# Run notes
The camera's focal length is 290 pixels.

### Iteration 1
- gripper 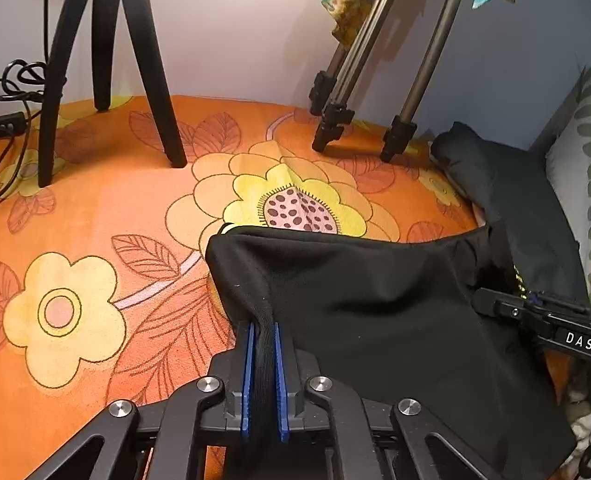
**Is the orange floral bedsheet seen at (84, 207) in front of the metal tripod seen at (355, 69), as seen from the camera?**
yes


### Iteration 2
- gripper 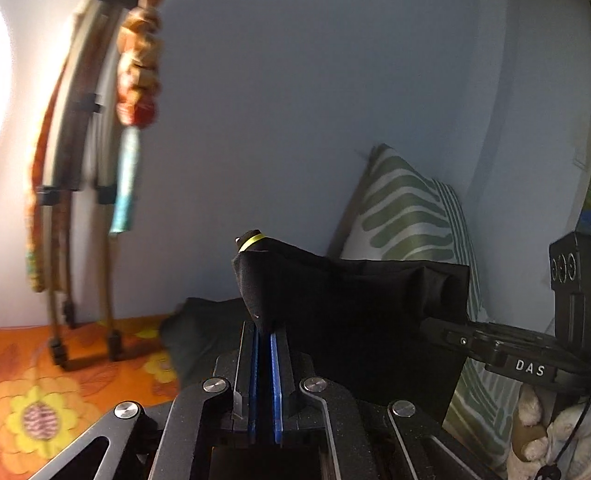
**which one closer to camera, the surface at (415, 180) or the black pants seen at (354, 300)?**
the black pants seen at (354, 300)

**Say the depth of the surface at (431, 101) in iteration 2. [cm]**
71.3 centimetres

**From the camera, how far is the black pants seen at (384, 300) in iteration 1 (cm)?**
15.4 centimetres


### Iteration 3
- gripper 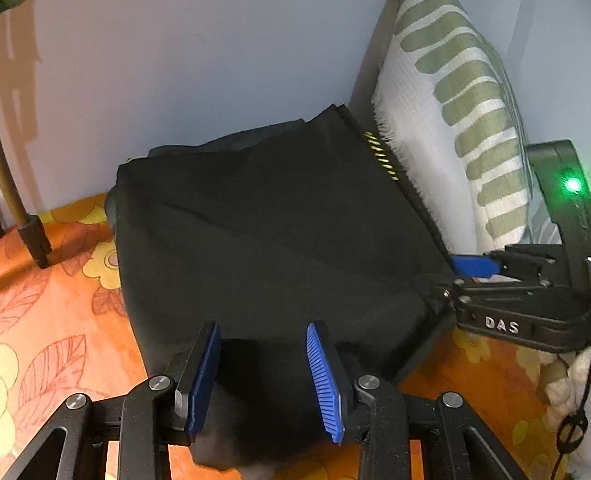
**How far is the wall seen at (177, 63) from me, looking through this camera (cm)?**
25.2 centimetres

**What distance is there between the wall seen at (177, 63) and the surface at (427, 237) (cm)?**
30.4 centimetres

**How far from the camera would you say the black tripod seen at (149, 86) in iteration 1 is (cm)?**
14.5 centimetres

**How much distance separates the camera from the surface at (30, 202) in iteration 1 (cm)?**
13.0 centimetres

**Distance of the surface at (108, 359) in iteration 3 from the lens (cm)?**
15.8 centimetres

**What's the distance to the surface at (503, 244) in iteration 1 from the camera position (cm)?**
16.3 centimetres

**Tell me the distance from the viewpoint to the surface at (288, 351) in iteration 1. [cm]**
9.6 centimetres

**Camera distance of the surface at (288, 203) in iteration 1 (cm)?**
20.0 centimetres

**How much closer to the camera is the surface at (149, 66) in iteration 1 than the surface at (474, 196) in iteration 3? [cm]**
24.8 centimetres

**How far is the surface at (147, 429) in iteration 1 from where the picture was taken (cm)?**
5.5 centimetres

